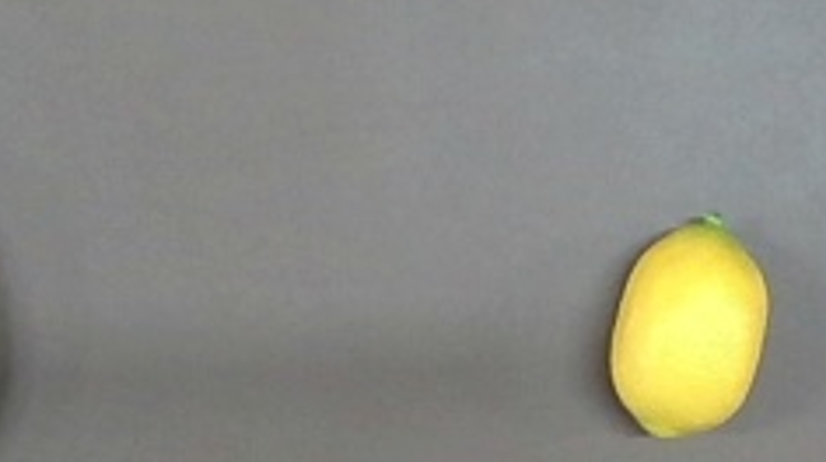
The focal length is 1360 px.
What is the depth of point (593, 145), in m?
0.583
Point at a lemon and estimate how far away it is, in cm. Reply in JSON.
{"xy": [694, 309], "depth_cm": 52.5}
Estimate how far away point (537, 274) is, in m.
0.590
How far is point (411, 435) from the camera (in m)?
0.601
